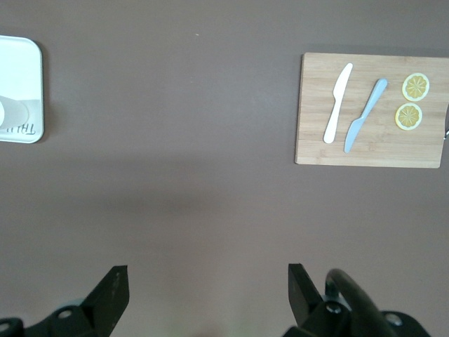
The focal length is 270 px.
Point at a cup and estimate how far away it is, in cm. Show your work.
Pixel: (15, 114)
Edges: (14, 100), (14, 126)
Span in pixels = 126 − 100 = 26 px
Real span ≈ 5.7 cm
Distance from the camera = focal length × real span ÷ span in pixels = 270 × 5.7 ÷ 26 = 59.2 cm
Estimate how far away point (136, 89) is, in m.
0.59
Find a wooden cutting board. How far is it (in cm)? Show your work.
Pixel: (382, 144)
Edges: (371, 165), (375, 55)
Span in pixels = √((375 − 371)² + (165 − 55)²) = 110 px
Real span ≈ 23.9 cm
Distance from the camera = focal length × real span ÷ span in pixels = 270 × 23.9 ÷ 110 = 58.7 cm
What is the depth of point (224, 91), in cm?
59.5
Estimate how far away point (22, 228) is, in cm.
64.1
